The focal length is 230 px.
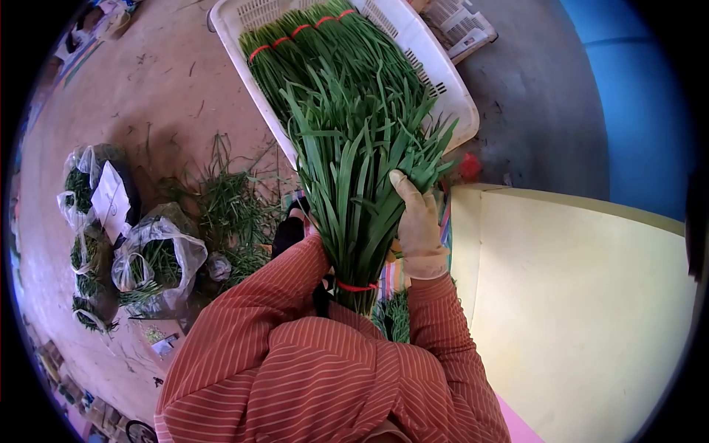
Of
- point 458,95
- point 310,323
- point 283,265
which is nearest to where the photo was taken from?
point 310,323

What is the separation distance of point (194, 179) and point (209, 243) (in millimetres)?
355

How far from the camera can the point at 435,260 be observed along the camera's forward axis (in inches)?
11.74

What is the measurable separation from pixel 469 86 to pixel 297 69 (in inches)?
47.86

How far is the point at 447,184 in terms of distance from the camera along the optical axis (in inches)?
48.32

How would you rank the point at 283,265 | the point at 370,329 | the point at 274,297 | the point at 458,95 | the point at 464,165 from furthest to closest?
the point at 464,165 > the point at 458,95 > the point at 370,329 > the point at 283,265 > the point at 274,297

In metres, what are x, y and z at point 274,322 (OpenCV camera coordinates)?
(-0.108, 0.128, 0.264)

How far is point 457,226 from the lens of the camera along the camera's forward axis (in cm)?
123.3

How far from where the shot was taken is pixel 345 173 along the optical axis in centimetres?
29.0

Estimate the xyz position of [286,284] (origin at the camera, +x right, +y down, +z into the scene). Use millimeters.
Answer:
(-108, 91, 325)

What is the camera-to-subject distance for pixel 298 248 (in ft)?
1.272

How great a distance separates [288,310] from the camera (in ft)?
1.031

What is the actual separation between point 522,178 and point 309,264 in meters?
1.688

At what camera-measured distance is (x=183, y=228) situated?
87.6 cm

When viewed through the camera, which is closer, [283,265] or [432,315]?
[432,315]

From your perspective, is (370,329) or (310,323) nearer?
(310,323)

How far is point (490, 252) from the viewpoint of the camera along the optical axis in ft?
3.226

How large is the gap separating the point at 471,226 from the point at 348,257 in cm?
97.5

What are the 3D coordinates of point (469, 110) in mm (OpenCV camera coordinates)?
(287, -292, 474)

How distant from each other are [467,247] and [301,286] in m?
1.098

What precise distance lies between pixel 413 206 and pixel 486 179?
140.7 centimetres

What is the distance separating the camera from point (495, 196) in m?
0.892
